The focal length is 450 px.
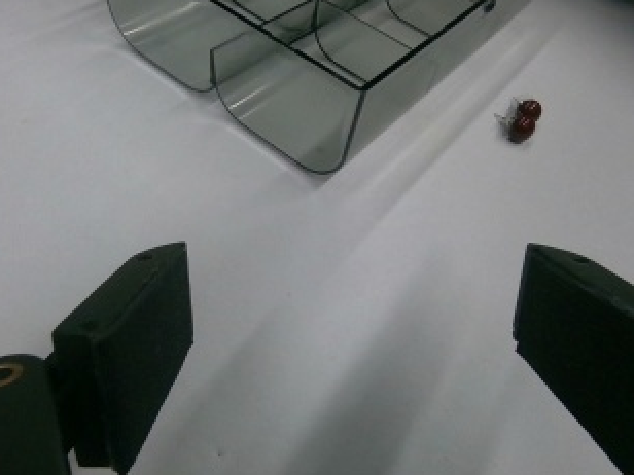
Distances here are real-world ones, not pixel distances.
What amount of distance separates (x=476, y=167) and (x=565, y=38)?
0.138m

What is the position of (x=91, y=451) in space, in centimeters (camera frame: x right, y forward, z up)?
(-3.3, 6.4, -3.1)

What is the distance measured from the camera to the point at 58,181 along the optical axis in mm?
151

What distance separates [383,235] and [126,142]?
0.331ft

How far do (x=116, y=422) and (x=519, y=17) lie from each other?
0.979ft

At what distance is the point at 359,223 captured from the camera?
0.532 ft

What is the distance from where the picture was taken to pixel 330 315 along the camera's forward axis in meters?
0.140

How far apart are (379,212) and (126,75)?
120mm

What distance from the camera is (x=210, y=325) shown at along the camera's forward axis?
0.132 meters

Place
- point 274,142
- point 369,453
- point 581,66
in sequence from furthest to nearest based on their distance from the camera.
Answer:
1. point 581,66
2. point 274,142
3. point 369,453

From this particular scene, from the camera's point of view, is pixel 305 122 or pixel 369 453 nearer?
pixel 369 453

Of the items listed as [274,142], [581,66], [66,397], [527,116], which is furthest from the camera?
[581,66]

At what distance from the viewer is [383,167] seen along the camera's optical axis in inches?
7.06

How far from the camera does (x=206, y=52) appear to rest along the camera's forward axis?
187 mm

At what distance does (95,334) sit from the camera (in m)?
0.061

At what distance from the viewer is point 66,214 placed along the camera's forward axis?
145 mm

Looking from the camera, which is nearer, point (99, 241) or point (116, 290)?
point (116, 290)

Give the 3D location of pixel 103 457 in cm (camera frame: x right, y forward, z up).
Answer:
(-3.1, 6.4, -3.2)

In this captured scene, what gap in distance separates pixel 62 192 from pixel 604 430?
16.0 centimetres

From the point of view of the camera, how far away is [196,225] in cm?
15.1

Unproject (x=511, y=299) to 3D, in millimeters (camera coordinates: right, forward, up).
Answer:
(67, 154, -21)

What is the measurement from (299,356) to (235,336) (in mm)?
20

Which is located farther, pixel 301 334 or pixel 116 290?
pixel 301 334
